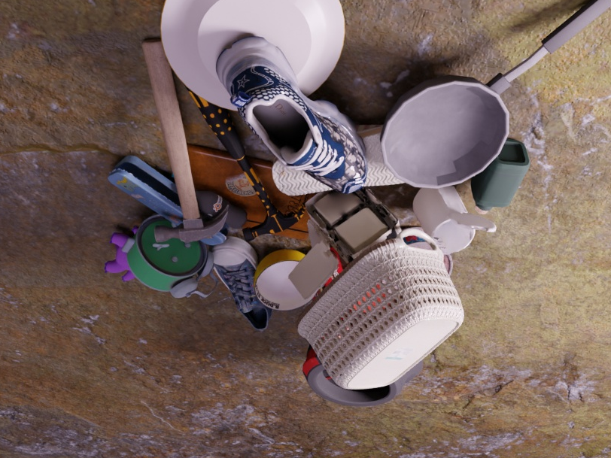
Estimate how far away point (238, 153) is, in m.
1.00
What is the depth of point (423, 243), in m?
1.19
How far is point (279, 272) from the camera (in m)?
1.21
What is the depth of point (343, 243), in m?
1.02
